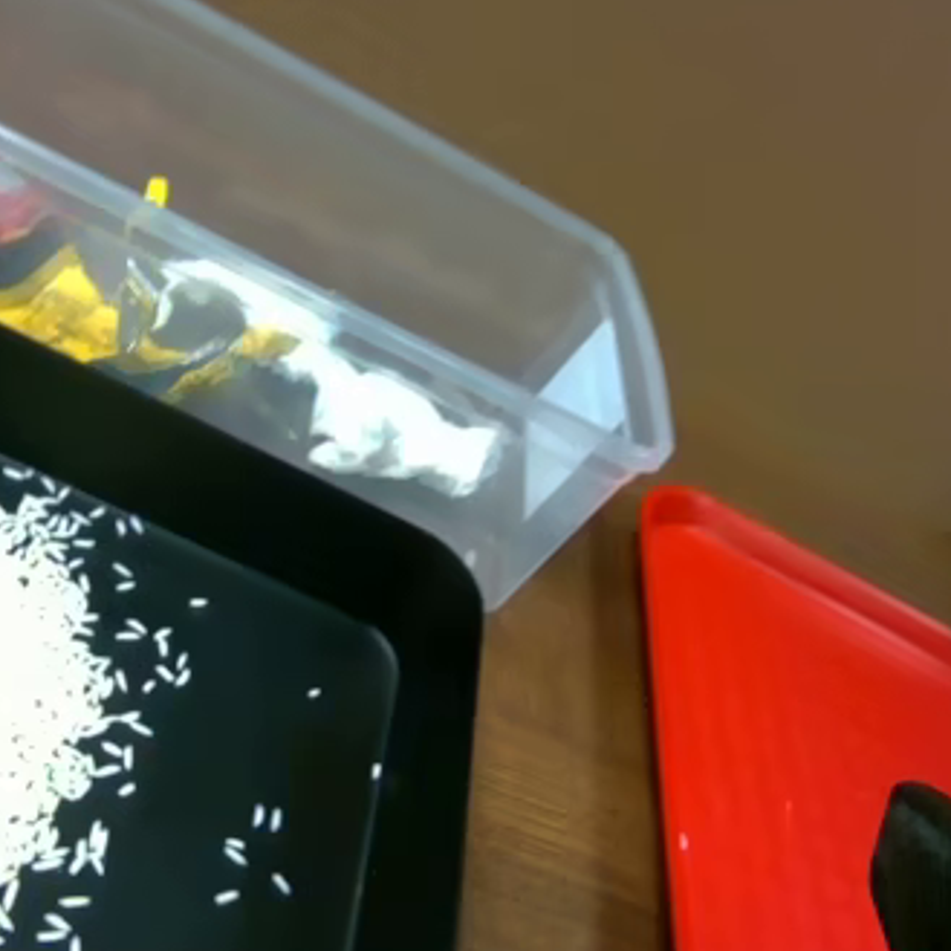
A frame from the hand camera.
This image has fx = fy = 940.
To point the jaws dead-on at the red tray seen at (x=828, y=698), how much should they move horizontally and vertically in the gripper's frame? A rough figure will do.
0.19 metres to the right; 0.20 metres down

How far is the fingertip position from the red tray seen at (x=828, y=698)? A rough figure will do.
0.40 metres

